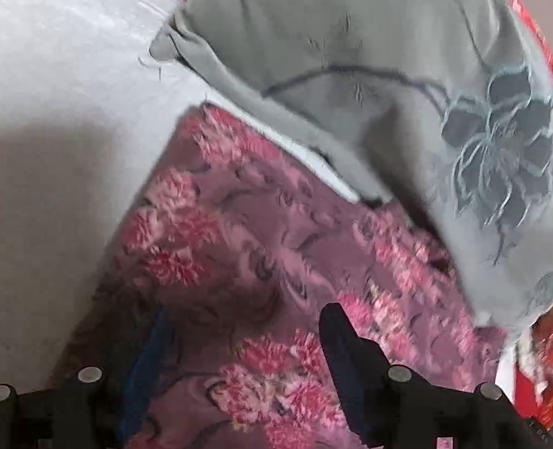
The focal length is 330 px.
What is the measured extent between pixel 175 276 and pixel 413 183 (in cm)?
21.8

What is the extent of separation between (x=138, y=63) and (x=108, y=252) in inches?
6.09

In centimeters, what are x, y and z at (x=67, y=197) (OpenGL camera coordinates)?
(-11.0, 1.4, -14.8)

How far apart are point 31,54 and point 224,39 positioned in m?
0.14

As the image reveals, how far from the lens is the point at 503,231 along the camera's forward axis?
29.7 cm

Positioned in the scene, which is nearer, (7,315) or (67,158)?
(7,315)

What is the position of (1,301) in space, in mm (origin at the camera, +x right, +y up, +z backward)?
(-124, -36, -107)

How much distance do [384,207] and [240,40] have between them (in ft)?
0.60

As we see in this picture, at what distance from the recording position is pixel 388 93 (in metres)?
0.23

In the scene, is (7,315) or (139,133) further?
(139,133)

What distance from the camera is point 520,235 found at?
0.30 m

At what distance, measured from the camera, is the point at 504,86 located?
220 millimetres

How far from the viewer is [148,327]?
0.316 feet

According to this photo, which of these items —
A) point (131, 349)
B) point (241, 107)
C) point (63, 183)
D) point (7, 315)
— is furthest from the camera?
point (241, 107)

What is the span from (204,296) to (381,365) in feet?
0.28

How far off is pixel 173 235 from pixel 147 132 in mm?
89

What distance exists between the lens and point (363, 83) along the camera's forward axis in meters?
0.22

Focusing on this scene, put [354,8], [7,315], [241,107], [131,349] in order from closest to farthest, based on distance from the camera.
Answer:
[131,349] → [7,315] → [354,8] → [241,107]

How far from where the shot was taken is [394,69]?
216 mm

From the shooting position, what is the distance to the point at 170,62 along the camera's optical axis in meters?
0.23

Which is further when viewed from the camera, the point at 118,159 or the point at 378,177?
the point at 378,177

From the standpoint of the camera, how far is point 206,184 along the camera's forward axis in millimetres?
170

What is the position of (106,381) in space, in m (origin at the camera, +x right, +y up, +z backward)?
(-0.044, -0.042, -0.071)
